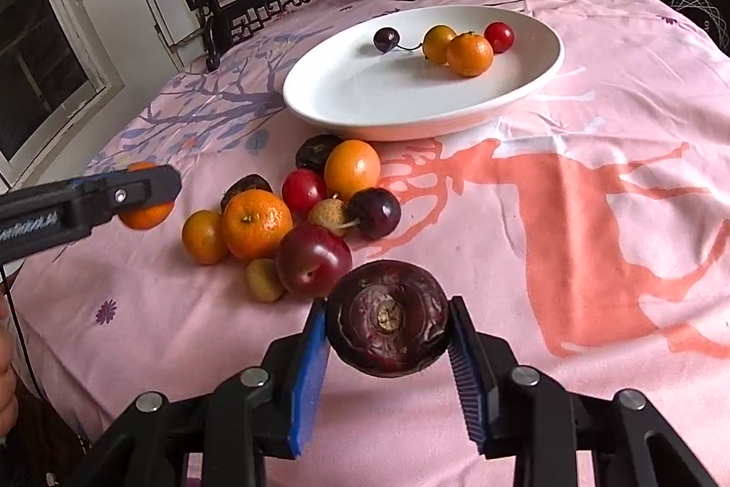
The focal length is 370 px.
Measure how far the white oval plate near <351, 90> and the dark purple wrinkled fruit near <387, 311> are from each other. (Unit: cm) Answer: About 27.2 cm.
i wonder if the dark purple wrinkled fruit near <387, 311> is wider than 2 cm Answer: Yes.
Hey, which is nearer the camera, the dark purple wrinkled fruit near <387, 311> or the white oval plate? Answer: The dark purple wrinkled fruit.
